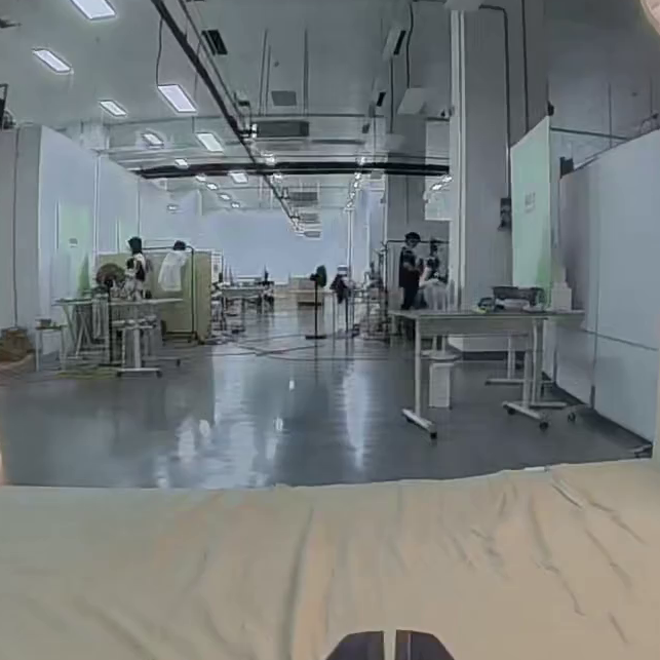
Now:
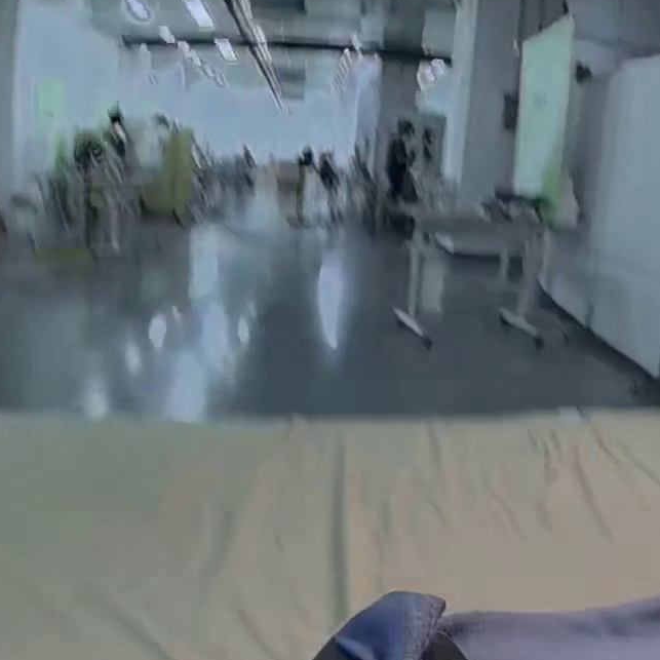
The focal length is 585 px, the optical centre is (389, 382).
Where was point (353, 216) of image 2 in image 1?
[369, 328]
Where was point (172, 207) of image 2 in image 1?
[193, 327]
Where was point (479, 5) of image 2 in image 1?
[468, 112]
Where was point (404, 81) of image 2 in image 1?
[412, 197]
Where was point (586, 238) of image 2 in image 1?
[583, 323]
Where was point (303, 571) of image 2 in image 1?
[265, 589]
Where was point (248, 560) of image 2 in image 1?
[220, 583]
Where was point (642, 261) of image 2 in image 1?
[633, 336]
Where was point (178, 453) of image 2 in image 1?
[175, 510]
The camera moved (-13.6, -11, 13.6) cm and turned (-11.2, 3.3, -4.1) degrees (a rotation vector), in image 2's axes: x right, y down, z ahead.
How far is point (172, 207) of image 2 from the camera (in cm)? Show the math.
Match in image 1: (193, 327)
Lens distortion: too large to triangulate
Depth by eye ≈ 641.8 cm
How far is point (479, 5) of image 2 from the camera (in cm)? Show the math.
Match in image 1: (468, 112)
Lens distortion: too large to triangulate
Depth by eye ≈ 517.7 cm
